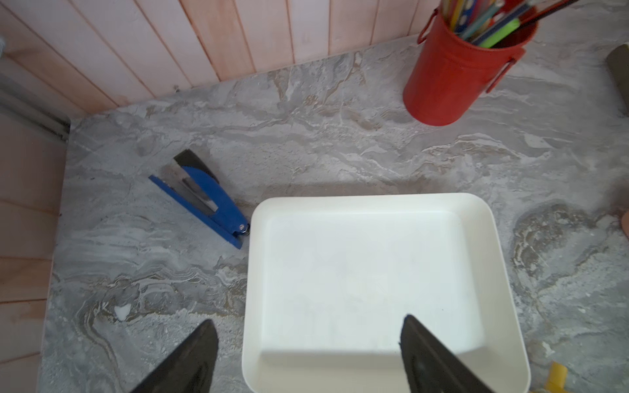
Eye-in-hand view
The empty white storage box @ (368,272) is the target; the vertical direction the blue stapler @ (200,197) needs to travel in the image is down.
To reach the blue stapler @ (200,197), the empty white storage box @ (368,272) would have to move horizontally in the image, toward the left.
